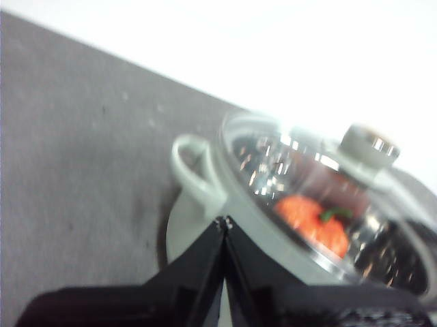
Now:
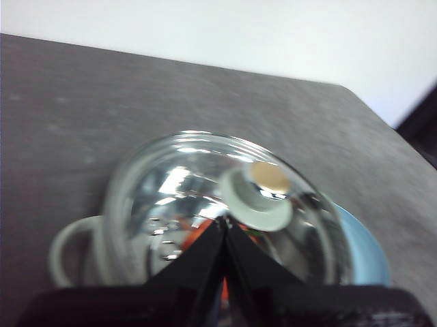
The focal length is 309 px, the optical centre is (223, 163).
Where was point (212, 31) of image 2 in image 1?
[294, 88]
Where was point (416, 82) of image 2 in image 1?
out of view
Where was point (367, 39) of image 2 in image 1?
out of view
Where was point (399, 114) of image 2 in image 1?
out of view
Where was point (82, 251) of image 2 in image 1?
[162, 209]
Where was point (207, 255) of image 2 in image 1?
on the gripper
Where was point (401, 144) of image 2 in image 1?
out of view
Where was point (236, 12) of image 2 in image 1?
[319, 75]
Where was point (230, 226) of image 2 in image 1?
on the gripper
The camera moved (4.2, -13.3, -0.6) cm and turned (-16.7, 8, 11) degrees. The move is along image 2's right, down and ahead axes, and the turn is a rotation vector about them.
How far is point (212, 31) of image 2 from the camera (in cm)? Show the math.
Same point in image 1: (294, 88)
Lens distortion: small
With the camera's turn undone = (294, 88) rotated by (16.7, -8, -11) degrees = (229, -25)
Parallax in y = -25 - 31 = -56 px
Pixels from centre = -25 - 163 = -188 px
Depth = (focal length * move down - pixels from centre * move ahead) / parallax = (309 * (-13.3) - (-188) * (-0.6)) / (-56) = (-4109.7 - 112.8) / (-56) = -4222.5 / (-56) = 75.4 cm
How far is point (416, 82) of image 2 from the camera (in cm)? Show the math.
Same point in image 1: out of view, so can't triangulate
Depth ≈ 126.5 cm
